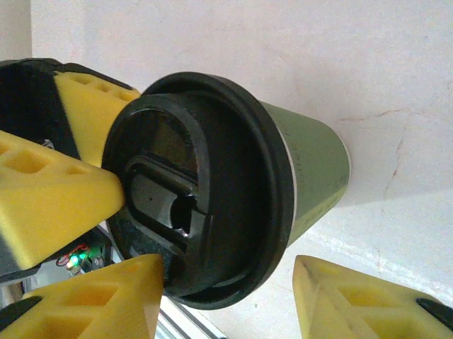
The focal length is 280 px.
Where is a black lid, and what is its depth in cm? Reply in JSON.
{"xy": [195, 152], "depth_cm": 7.3}
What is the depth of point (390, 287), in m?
0.070
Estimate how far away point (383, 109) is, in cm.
15.7
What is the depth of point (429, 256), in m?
0.149
